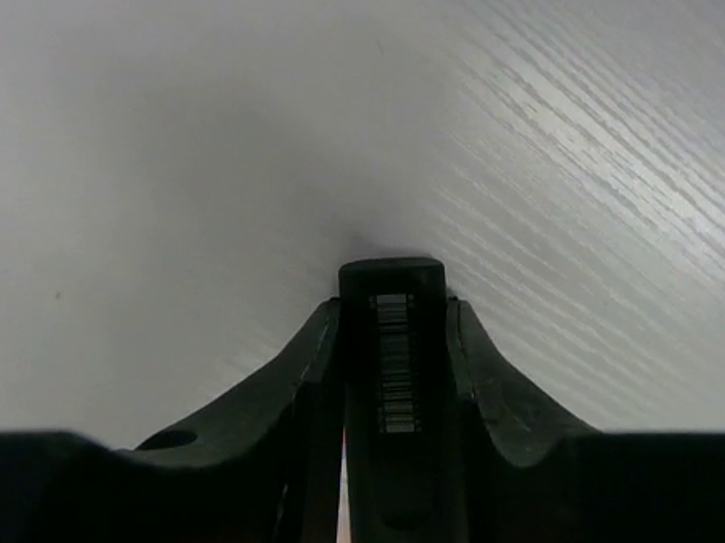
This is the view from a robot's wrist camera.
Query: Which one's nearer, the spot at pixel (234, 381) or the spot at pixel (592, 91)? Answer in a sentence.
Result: Looking at the spot at pixel (234, 381) and the spot at pixel (592, 91), the camera sits closer to the spot at pixel (592, 91).
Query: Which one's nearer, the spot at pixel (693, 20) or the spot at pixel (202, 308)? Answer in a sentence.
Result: Looking at the spot at pixel (693, 20) and the spot at pixel (202, 308), the camera sits closer to the spot at pixel (693, 20).
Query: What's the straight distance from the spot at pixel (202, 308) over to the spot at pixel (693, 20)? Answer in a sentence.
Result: The real-world distance between the spot at pixel (202, 308) and the spot at pixel (693, 20) is approximately 0.130 m.
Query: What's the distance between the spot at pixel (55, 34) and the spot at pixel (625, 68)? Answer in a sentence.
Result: The spot at pixel (55, 34) and the spot at pixel (625, 68) are 0.127 m apart.
